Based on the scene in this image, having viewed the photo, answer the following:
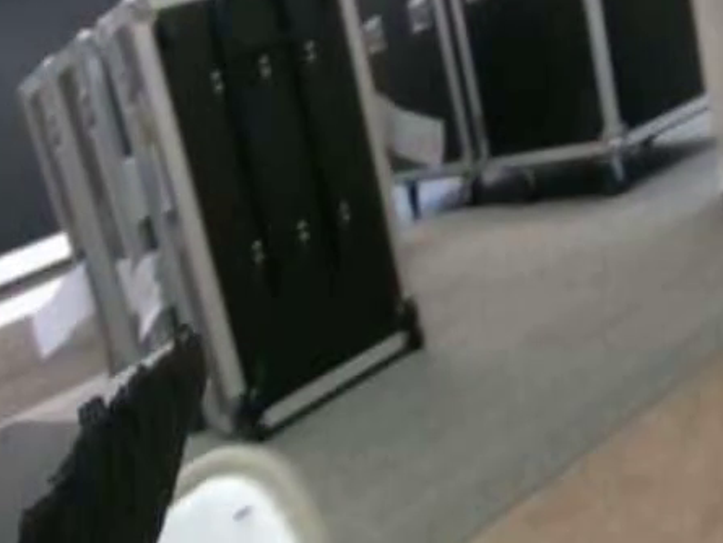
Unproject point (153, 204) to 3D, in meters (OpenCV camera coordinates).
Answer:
(-0.409, -0.097, 1.667)

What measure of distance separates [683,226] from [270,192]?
1.136 meters

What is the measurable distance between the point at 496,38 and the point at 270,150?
1.221 meters

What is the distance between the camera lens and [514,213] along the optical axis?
9.326 ft

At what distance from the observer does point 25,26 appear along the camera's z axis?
17.584 feet

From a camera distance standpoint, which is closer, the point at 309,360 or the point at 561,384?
the point at 561,384

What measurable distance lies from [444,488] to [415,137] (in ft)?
2.526

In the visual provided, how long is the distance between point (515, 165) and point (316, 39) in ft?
3.930

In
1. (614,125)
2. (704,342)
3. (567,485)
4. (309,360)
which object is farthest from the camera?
(614,125)

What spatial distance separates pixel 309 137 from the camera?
1.686 meters

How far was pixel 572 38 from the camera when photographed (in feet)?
7.848

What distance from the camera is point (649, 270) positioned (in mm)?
1844

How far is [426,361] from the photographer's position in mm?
1780

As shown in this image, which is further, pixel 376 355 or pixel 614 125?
pixel 614 125

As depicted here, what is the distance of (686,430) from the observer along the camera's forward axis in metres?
1.144

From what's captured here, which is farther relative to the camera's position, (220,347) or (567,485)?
(220,347)

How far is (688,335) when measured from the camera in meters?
1.447

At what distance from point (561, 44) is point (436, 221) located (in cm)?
86.4

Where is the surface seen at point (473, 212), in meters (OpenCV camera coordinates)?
(0.439, -0.171, 3.066)

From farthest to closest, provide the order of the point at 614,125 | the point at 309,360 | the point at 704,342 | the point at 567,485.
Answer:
1. the point at 614,125
2. the point at 309,360
3. the point at 704,342
4. the point at 567,485

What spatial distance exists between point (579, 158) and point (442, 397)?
1189 mm

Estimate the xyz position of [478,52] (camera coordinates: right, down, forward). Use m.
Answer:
(0.402, -0.554, 2.709)

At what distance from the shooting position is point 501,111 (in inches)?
106.44
